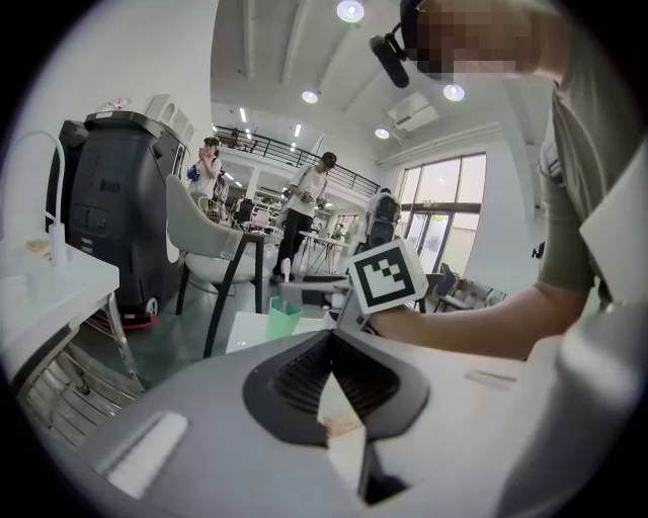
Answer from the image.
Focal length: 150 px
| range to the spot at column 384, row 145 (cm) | 533 |
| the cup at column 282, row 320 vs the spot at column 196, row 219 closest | cup at column 282, row 320 |
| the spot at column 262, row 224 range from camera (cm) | 502 |
